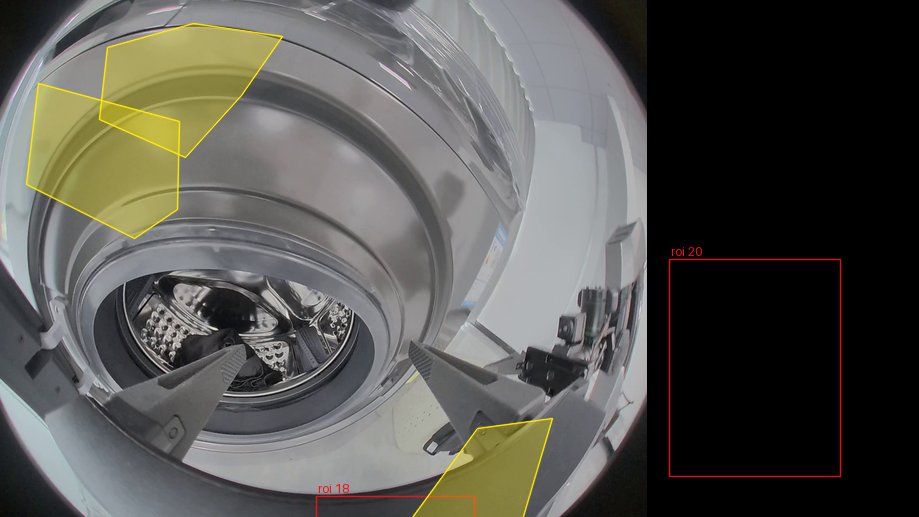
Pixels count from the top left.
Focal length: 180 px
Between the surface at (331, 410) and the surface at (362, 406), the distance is 2.4 inches.
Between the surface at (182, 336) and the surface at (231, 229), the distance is 16.3 inches.
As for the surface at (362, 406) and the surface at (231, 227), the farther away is the surface at (362, 406).
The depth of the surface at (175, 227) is 2.7 inches.
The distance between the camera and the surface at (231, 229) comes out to 3.1 inches.
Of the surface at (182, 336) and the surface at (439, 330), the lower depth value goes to the surface at (439, 330).
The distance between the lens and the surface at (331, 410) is 7.9 inches.
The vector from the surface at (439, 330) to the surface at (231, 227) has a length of 9.3 inches.
